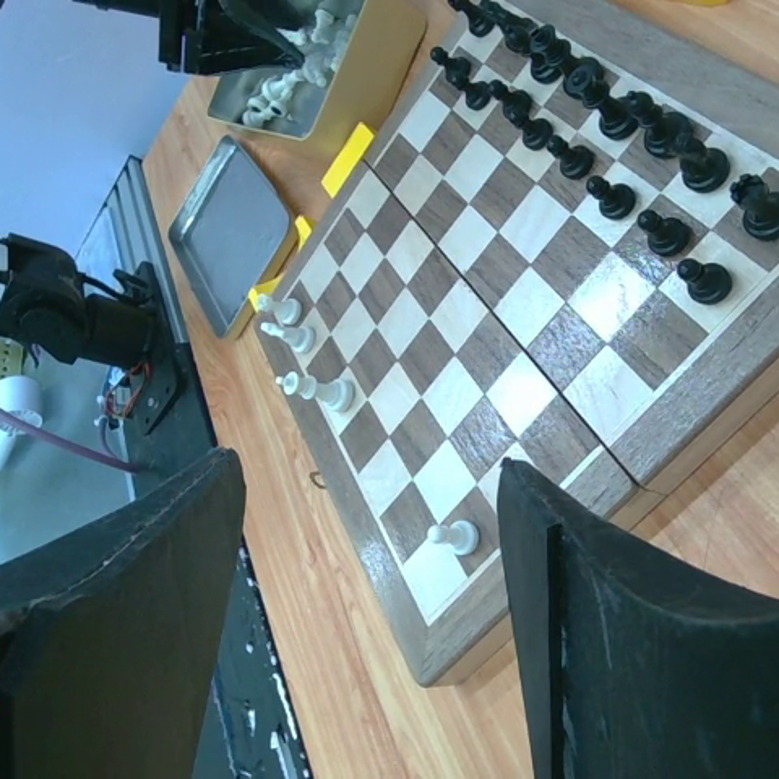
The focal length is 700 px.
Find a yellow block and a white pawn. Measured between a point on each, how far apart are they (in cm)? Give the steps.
Yellow block: pixel (352, 153), depth ≈ 46.6 cm
White pawn: pixel (456, 534), depth ≈ 31.6 cm
Difference across the image ≈ 23.0 cm
Depth difference = 46.6 − 31.6 = 15.0 cm
Total distance = √(difference across the image² + depth difference²) = √(23.0² + 15.0²) = 27.5 cm
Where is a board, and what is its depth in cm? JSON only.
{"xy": [662, 365], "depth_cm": 27.2}
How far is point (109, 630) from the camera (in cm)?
8.1
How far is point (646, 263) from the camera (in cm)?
28.7
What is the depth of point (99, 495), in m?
0.692
